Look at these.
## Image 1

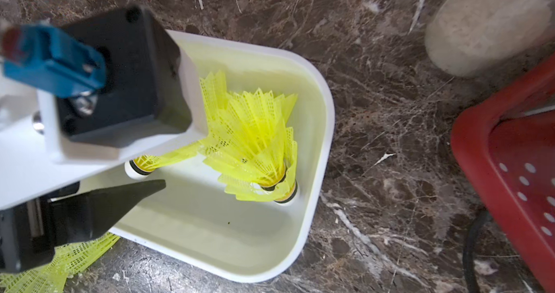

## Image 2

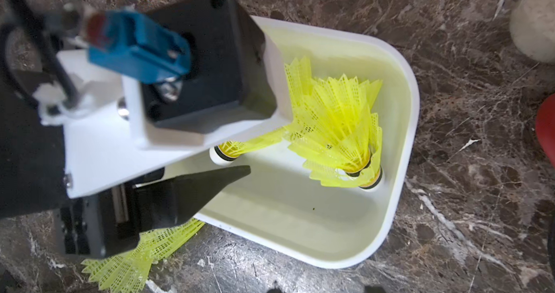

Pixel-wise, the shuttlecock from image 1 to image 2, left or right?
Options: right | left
right
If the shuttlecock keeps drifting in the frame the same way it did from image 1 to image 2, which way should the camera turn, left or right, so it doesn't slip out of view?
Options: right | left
right
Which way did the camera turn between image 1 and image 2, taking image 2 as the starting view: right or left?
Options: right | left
right
